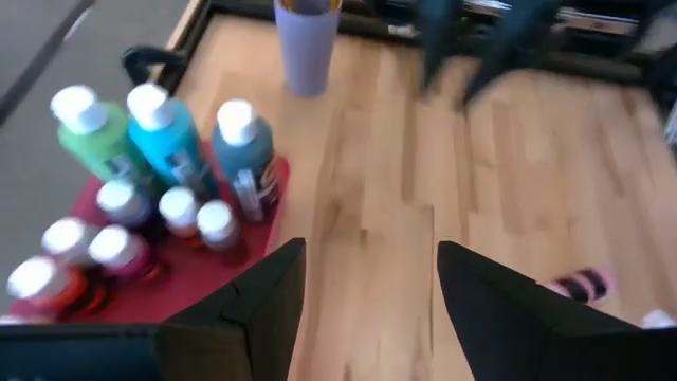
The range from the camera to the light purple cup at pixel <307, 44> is 40.0 cm.
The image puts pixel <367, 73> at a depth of 51.7 cm.
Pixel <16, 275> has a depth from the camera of 24.7 cm.
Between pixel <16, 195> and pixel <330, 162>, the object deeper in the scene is pixel <16, 195>.
